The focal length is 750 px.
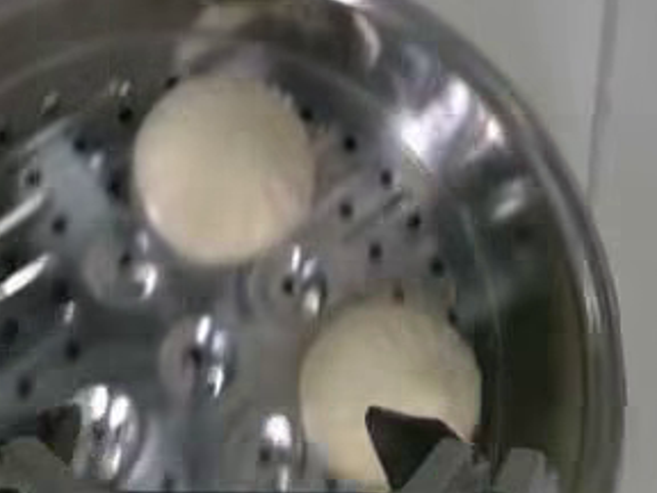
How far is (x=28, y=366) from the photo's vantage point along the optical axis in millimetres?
294

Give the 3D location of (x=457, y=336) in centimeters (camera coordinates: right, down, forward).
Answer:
(5.1, 3.7, 32.0)

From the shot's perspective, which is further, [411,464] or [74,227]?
[74,227]

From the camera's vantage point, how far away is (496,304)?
13.16 inches

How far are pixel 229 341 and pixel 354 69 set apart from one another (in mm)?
129

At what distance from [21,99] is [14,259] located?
6.9cm

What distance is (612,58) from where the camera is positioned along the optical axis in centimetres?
58.6

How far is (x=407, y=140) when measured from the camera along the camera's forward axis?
1.160ft

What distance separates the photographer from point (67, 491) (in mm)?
151

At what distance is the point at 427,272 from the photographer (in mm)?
355

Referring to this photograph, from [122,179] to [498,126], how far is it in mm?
155

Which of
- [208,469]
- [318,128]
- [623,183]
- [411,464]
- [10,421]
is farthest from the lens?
[623,183]

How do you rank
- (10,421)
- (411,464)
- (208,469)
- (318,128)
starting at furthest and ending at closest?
(318,128), (208,469), (10,421), (411,464)

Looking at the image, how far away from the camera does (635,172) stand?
1.898 ft

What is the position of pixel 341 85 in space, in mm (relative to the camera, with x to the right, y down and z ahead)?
(4, -73, 344)

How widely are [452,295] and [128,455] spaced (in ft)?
0.529

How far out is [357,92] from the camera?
13.58 inches

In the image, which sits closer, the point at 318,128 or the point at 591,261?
the point at 591,261

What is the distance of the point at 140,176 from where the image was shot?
30.6 centimetres

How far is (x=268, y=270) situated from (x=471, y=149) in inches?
3.90

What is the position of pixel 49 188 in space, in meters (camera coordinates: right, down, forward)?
(-0.120, -0.025, 0.306)

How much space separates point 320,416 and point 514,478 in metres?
0.145
